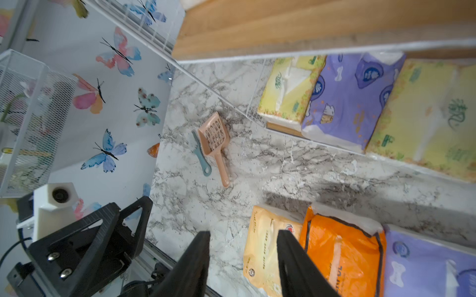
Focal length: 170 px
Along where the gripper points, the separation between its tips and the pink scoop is 365mm.
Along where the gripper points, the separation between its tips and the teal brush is 370mm.
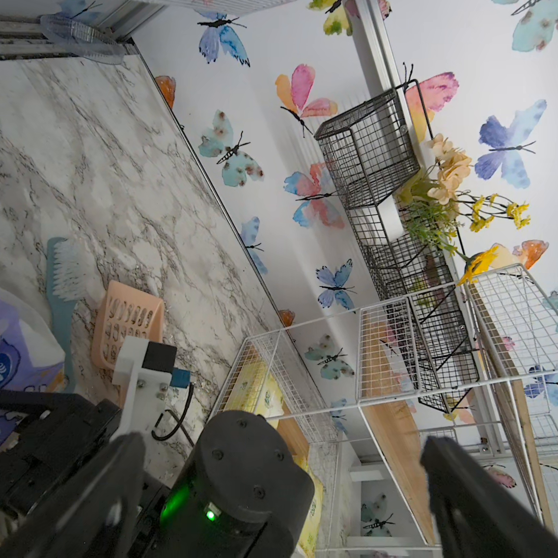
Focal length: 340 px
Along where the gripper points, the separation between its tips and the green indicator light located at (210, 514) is 28mm.
